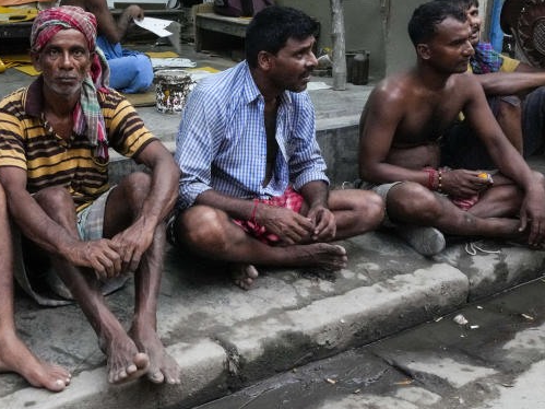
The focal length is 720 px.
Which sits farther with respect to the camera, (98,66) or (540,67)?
(540,67)

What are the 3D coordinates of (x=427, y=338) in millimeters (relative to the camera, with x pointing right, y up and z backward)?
(672, -586, -3316)

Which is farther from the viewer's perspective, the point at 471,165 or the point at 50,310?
the point at 471,165

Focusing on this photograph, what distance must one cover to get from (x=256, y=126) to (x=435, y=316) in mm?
1222

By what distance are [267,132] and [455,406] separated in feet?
4.74

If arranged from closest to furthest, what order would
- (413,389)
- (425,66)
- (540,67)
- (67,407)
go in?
(67,407) < (413,389) < (425,66) < (540,67)

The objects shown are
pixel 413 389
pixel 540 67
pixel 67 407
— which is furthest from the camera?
pixel 540 67

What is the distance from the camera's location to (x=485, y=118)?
13.1ft

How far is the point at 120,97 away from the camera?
303cm

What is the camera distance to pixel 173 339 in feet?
9.18

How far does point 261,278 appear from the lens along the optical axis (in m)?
3.37

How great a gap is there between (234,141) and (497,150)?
1541mm

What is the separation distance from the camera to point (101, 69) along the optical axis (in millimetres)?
2969

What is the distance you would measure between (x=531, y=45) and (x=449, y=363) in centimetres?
239

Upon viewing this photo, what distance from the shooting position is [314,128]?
3.49 m

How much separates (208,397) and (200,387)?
0.07 metres

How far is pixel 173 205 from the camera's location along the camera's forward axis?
284 centimetres

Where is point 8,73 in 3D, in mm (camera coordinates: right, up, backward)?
(-2549, 1261, -6665)

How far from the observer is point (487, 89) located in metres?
4.20

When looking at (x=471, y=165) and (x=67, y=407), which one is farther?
(x=471, y=165)

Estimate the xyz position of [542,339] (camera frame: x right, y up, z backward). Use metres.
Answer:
(1.16, -0.58, -3.33)

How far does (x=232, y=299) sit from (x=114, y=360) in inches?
34.2

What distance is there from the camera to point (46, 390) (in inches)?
93.6
